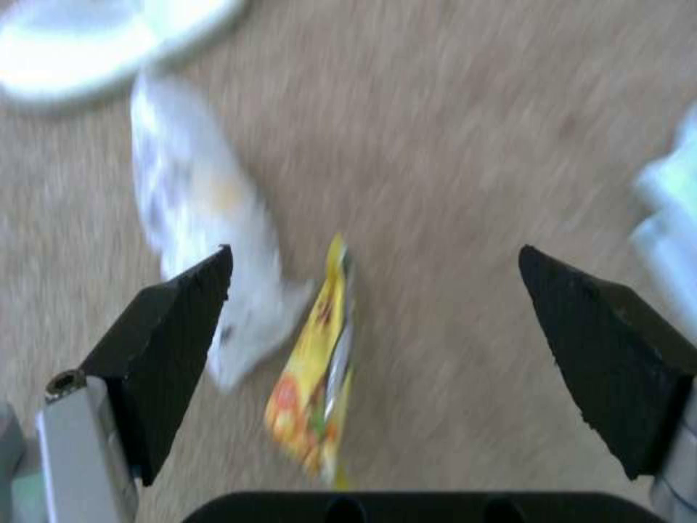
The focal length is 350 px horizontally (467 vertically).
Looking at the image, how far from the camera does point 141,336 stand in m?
0.080

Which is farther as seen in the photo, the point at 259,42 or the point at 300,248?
the point at 259,42

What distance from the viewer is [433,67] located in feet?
0.910

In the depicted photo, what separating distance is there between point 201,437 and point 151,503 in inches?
1.54

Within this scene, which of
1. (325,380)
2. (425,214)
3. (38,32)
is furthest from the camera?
(38,32)

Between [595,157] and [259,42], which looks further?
[259,42]

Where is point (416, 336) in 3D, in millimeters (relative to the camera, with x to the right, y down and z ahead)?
(42, 35, 215)

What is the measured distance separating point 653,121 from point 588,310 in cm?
22.3

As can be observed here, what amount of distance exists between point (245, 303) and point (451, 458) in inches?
5.25

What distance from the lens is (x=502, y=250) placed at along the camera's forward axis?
0.738 ft

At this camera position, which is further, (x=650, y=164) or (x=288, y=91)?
(x=288, y=91)

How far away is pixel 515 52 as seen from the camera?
0.271 m

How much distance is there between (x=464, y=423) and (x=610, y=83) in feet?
0.708

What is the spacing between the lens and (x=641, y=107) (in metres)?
0.242

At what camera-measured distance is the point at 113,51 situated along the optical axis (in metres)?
0.301

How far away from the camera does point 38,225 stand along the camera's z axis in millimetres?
283

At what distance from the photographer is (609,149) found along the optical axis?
0.773 ft

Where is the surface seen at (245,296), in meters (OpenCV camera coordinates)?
(-0.059, 0.016, 0.198)

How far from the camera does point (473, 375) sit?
20.4 centimetres

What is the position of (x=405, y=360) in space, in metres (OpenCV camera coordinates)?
(0.034, 0.046, 0.212)

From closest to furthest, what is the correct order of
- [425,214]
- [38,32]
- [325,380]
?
1. [325,380]
2. [425,214]
3. [38,32]

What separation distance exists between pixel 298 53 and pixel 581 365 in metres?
0.282

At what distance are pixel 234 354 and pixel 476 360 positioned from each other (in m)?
0.143
